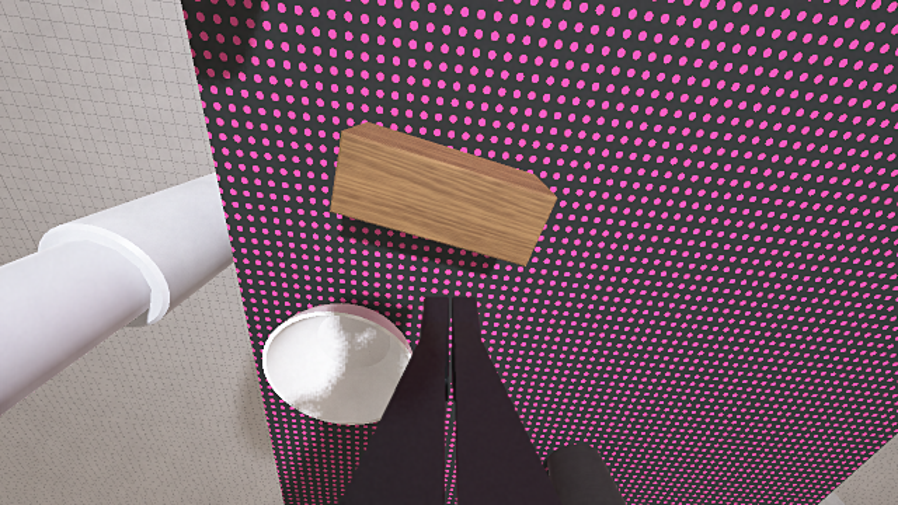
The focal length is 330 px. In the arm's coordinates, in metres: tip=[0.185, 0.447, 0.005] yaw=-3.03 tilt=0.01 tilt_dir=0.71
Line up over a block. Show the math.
Block: at (439, 194)
Going straight down, the gripper lands at: (451, 214)
Gap right in the image ≈ -0.006 m
Gap up in the image ≈ 0.011 m
Image right, in the arm's axes = (cos(yaw), sin(yaw)) = (cos(-3.03), sin(-3.03)) = (-0.994, -0.111)
Image up, in the arm's axes = (-sin(yaw), cos(yaw)) = (0.111, -0.994)
Move = gap right × image right + gap up × image up = -0.006 × (-0.994, -0.111) + 0.011 × (0.111, -0.994) = (0.007, -0.010) m
Target = tip + move = (0.185, 0.447) + (0.007, -0.010) = (0.192, 0.437) m
Length of the move = √(0.007² + (-0.010)²) = 0.012 m
Lined up before the move (within 0.02 m)? 0.012 < 0.02, so yes
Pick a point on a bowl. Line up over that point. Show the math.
Bowl: at (337, 362)
Going straight down, the gripper lands at: (451, 214)
Gap right in the image ≈ -0.103 m
Gap up in the image ≈ -0.159 m
Image right, in the arm's axes = (cos(yaw), sin(yaw)) = (cos(-3.03), sin(-3.03)) = (-0.994, -0.111)
Image up, in the arm's axes = (-sin(yaw), cos(yaw)) = (0.111, -0.994)
Move = gap right × image right + gap up × image up = -0.103 × (-0.994, -0.111) + (-0.159) × (0.111, -0.994) = (0.085, 0.169) m
Target = tip + move = (0.185, 0.447) + (0.085, 0.169) = (0.270, 0.616) m
Length of the move = √(0.085² + 0.169²) = 0.189 m
Lined up before the move (within 0.02 m)? 0.189 ≥ 0.02, so no
